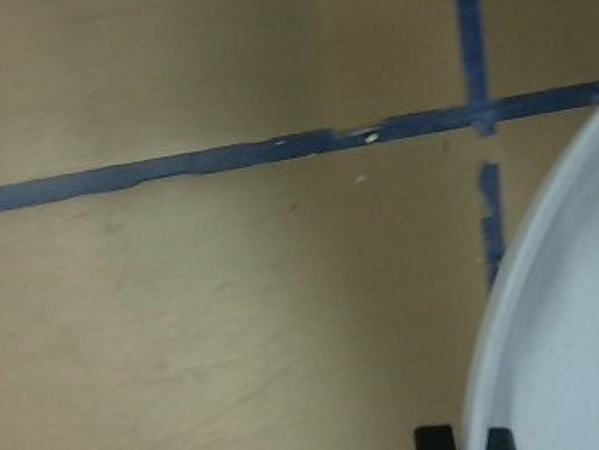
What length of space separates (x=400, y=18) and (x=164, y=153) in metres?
0.111

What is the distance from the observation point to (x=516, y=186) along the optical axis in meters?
0.347

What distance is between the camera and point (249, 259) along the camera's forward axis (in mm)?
353

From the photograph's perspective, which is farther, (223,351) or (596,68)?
(223,351)

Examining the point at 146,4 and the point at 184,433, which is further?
the point at 184,433

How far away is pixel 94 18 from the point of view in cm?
31.9

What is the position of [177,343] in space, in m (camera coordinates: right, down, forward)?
(-0.052, 0.051, 0.364)

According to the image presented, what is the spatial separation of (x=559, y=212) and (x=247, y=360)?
7.64 inches

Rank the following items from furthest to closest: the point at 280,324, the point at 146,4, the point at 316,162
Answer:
the point at 280,324 → the point at 316,162 → the point at 146,4

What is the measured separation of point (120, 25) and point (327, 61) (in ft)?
0.266

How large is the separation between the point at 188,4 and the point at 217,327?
5.45 inches

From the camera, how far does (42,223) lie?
0.344m

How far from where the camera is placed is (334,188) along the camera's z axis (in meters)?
0.344

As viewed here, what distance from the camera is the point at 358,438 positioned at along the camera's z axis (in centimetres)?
38.4

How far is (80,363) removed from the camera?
36.5cm

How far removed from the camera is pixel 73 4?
0.317m

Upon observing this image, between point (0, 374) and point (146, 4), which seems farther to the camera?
point (0, 374)

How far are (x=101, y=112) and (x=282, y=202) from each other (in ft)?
0.264

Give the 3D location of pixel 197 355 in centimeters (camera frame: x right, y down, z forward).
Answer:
(-4.4, 5.7, 36.6)

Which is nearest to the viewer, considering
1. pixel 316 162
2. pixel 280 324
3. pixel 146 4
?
pixel 146 4

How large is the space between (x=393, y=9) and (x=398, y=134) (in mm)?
52

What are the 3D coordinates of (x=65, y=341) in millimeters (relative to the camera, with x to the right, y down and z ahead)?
(-99, 49, 361)

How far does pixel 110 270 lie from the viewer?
35.2 cm
